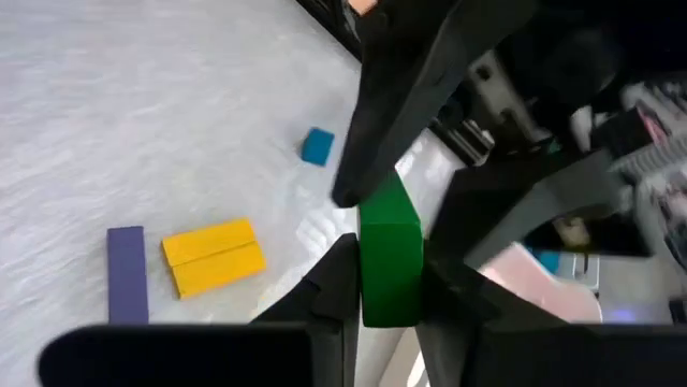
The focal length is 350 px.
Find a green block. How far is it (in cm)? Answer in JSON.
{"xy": [392, 241], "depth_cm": 7.9}
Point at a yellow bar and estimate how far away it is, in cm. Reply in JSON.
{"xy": [204, 242], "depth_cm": 29.5}
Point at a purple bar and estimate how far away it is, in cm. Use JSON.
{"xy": [127, 283], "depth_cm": 25.9}
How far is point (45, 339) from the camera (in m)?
0.229
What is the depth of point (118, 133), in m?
0.316
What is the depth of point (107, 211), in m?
0.282
